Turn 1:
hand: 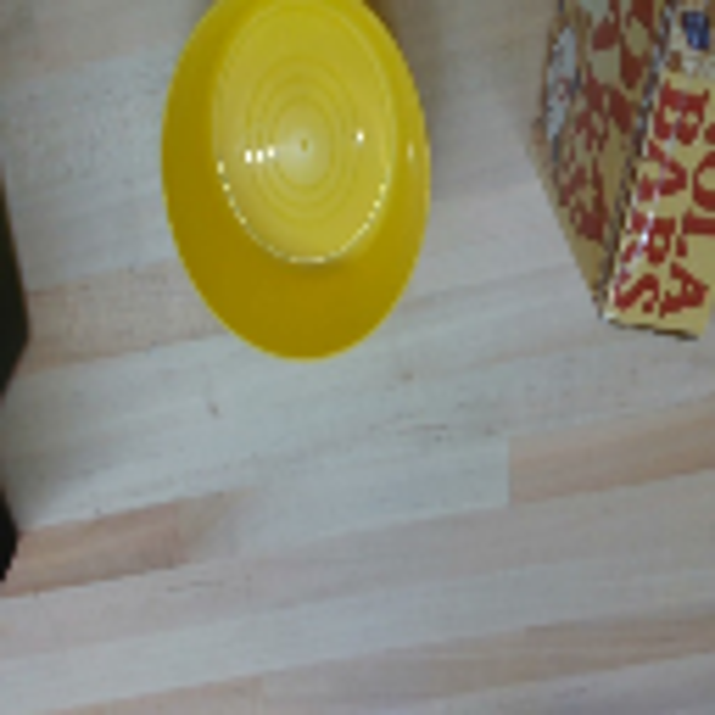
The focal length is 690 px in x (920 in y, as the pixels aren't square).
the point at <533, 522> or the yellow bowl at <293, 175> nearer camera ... the yellow bowl at <293, 175>
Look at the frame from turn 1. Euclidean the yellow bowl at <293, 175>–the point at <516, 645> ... 0.27 m
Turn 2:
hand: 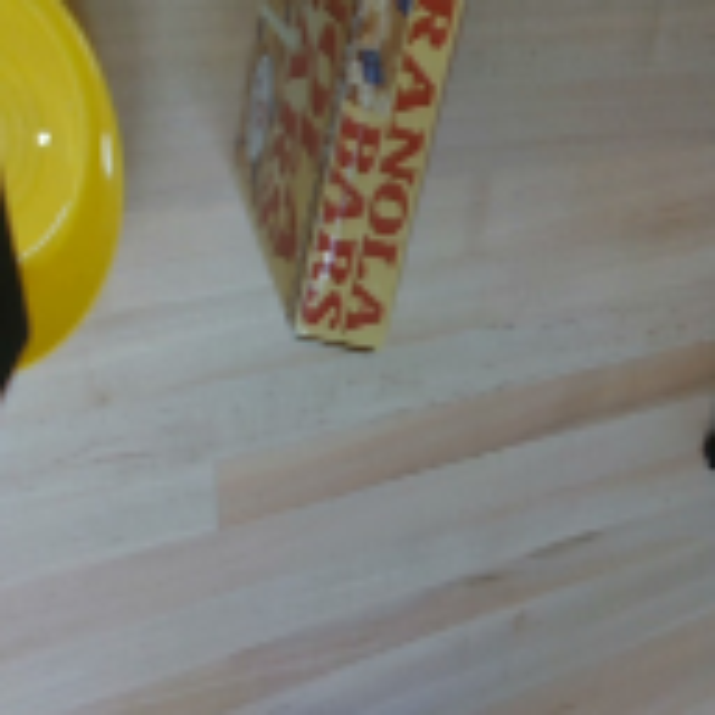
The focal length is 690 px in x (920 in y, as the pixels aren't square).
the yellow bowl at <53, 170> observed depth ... 0.31 m
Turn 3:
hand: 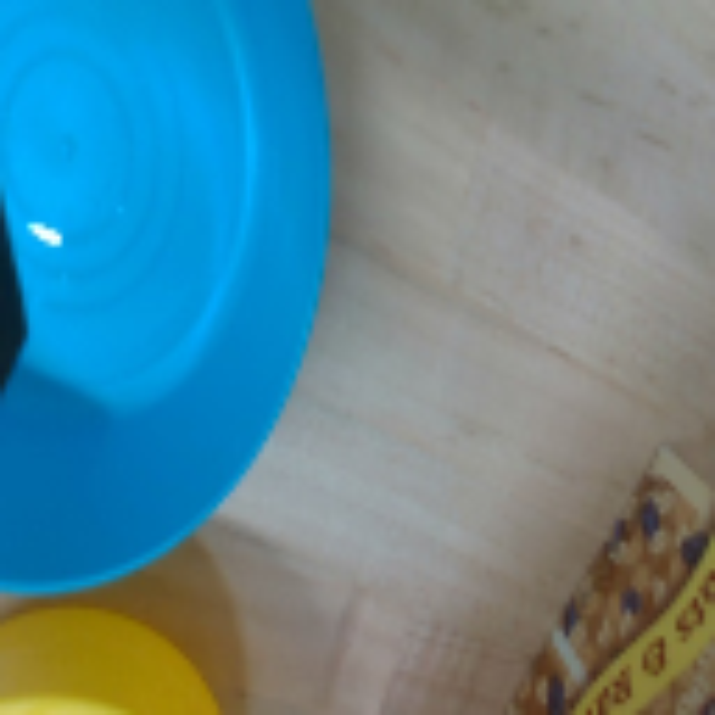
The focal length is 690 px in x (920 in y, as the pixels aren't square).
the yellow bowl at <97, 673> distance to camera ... 0.19 m
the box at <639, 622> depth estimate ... 0.22 m
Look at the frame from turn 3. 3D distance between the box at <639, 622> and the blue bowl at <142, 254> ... 0.17 m
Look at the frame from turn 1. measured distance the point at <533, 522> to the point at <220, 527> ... 0.19 m
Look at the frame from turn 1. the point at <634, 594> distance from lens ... 0.43 m
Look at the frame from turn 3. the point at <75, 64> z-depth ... 0.17 m
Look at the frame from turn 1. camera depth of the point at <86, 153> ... 0.34 m
